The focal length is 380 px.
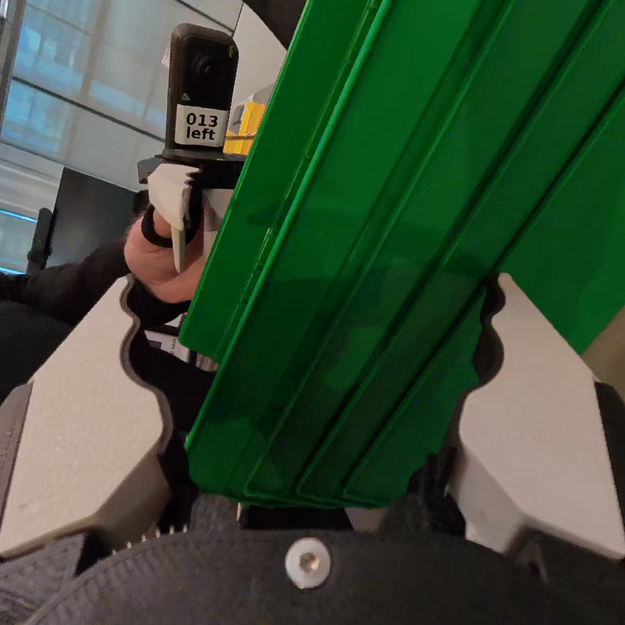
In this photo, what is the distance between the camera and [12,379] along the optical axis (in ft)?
0.960

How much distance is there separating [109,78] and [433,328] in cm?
562.7

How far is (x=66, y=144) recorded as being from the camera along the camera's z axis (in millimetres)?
4497

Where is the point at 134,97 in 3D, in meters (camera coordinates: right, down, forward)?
(-2.159, -2.622, 4.541)

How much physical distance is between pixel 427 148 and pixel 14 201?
17.842ft

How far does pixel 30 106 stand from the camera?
13.951ft

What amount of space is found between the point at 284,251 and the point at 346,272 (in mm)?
22

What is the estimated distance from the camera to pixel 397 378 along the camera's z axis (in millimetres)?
154

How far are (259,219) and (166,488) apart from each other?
151 mm

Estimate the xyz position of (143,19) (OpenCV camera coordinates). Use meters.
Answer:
(-1.953, -3.407, 4.295)

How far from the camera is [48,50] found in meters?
4.119

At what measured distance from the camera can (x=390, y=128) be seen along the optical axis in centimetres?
10.4

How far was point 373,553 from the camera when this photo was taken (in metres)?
0.051

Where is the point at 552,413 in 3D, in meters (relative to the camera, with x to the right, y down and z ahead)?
(0.048, 0.020, 0.076)

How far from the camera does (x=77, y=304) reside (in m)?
0.410

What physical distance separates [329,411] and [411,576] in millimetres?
104

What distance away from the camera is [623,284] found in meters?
0.165

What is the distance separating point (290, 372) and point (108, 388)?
0.067 metres
